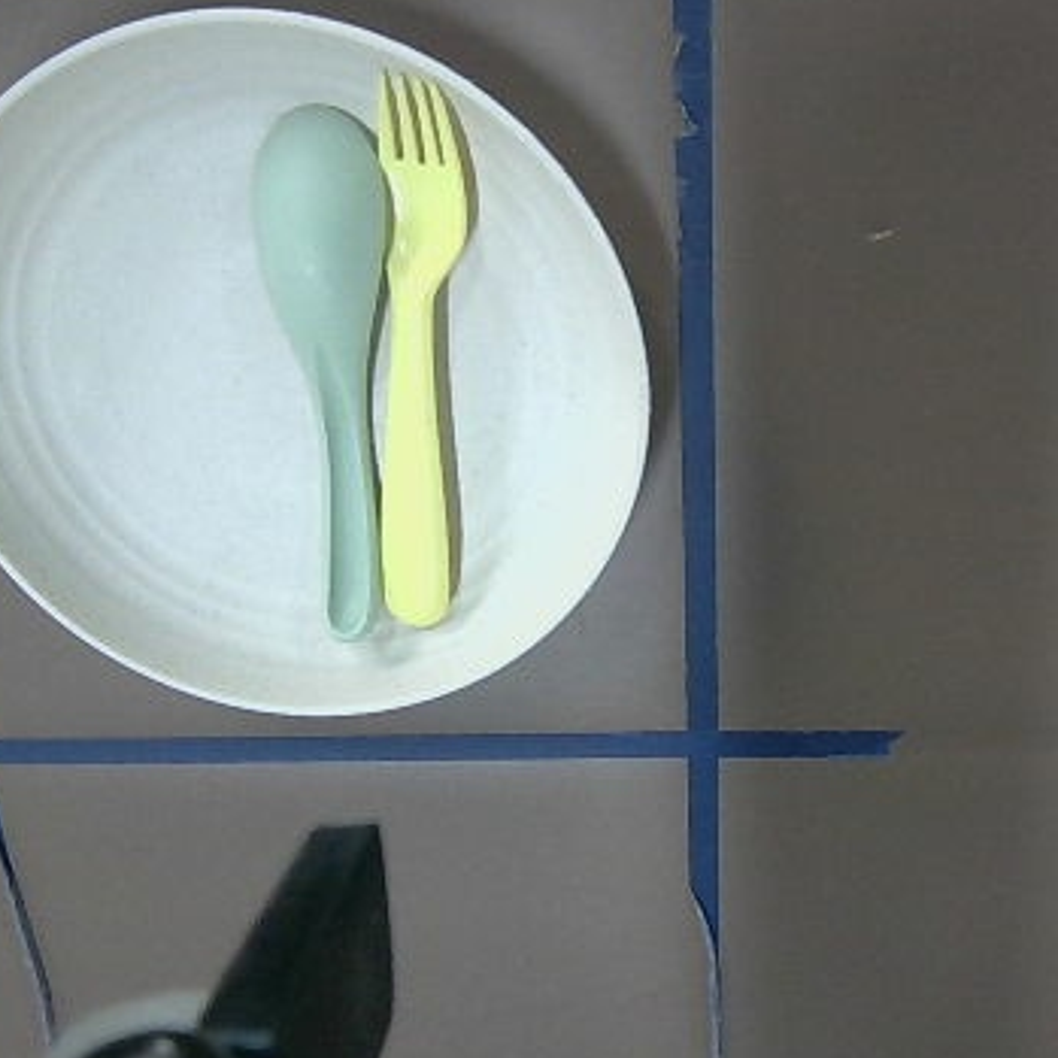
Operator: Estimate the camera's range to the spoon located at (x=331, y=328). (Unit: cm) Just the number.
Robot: 38.2
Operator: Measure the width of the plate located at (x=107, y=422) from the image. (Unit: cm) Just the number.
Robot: 19.9
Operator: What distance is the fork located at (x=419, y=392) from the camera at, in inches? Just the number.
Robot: 15.5
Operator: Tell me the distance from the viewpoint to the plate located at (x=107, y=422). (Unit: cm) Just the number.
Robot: 40.6
